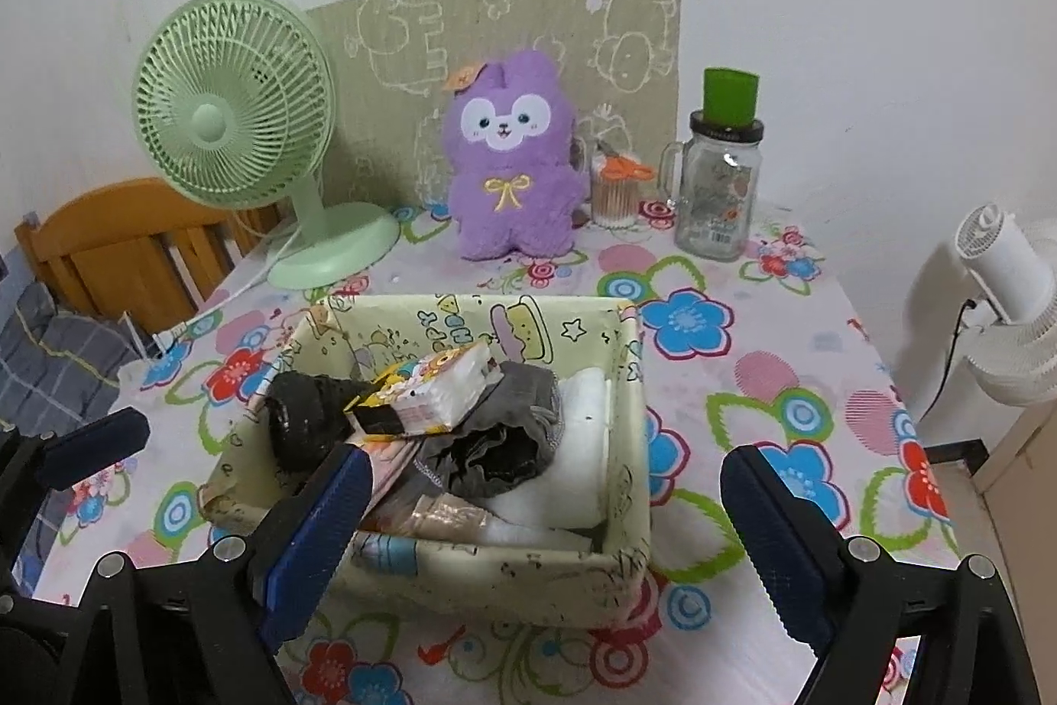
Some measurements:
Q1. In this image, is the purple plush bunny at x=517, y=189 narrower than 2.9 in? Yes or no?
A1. no

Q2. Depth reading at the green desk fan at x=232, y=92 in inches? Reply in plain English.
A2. 11.3 in.

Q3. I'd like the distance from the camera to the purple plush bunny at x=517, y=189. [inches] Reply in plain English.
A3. Somewhere near 17.1 in.

